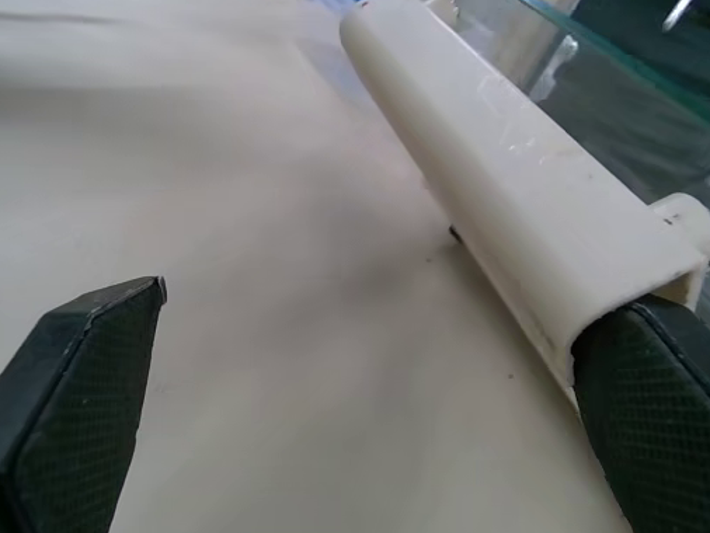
What's the camera's distance to the point at 138,324? Reply in plain English.
Answer:
Maybe 8cm.
depth of the point at 125,393
Reply in plain English.
Answer:
Maybe 8cm.
What's the depth to the point at 661,404? Reply in plain English.
Answer:
Approximately 7cm.
Any idea how far the point at 118,478 is from the point at 101,359? Reply in plain English.
Answer:
Somewhere around 2cm.
Distance from the point at 661,404 to the point at 605,429? Reply in plain English.
Answer:
1cm or so.
I'd like the distance from the camera to the point at 605,429. Reply in plain English.
Answer:
Around 8cm.
